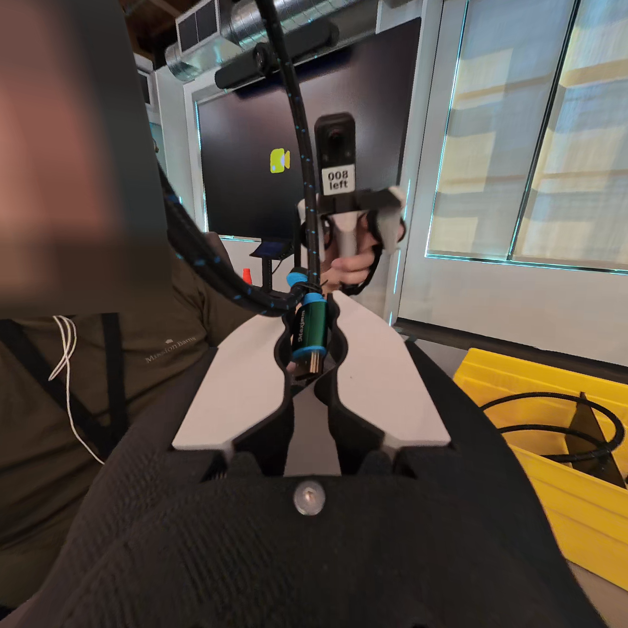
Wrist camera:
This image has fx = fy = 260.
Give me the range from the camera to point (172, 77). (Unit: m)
Estimated at 3.39 m.
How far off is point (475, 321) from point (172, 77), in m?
My estimate is 4.69 m.
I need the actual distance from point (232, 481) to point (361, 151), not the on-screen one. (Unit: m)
1.60 m
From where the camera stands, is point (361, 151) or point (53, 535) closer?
The nearer one is point (53, 535).
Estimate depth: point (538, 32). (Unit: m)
Maybe 1.96 m.
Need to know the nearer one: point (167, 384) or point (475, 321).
Point (167, 384) is in front.
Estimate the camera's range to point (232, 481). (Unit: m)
Approximately 0.05 m.
